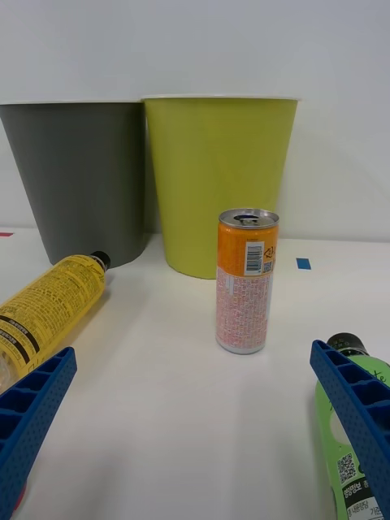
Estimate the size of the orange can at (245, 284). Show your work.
Physical size ≈ 13.9 cm
Edges: (244, 354), (248, 208)
Size in the image = √((248 − 244)² + (354 − 208)²) = 146 px
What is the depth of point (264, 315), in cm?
29.5
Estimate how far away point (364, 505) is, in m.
0.15
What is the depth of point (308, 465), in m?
0.21
